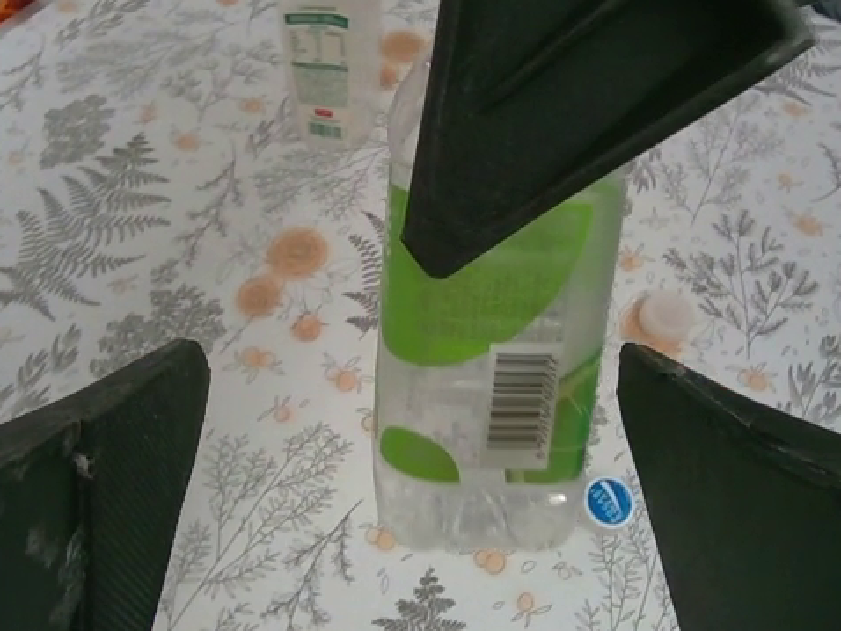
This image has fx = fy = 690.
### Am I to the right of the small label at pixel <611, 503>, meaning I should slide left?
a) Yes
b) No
b

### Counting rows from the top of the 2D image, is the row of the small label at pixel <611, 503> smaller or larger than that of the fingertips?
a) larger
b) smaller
a

